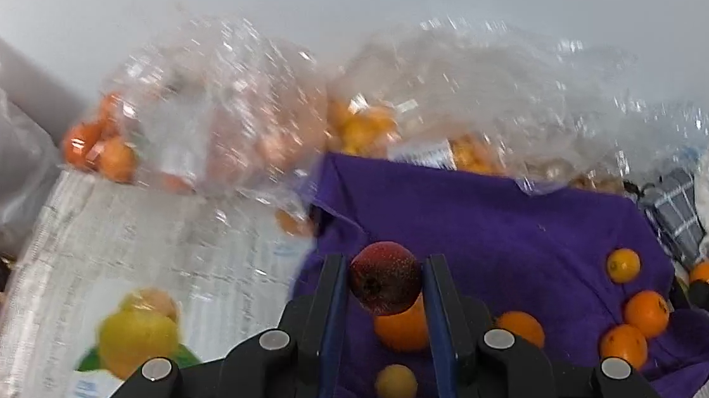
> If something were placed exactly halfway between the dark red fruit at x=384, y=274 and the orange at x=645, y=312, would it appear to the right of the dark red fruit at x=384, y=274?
yes
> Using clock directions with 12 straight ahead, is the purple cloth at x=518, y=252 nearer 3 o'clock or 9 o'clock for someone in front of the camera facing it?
9 o'clock
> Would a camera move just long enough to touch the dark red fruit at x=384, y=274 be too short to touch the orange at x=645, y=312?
yes
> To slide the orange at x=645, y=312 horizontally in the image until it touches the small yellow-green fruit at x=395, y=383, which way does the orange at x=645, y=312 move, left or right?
left
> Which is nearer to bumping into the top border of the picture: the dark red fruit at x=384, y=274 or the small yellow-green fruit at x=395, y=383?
the dark red fruit
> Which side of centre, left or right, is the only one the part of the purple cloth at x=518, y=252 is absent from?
left
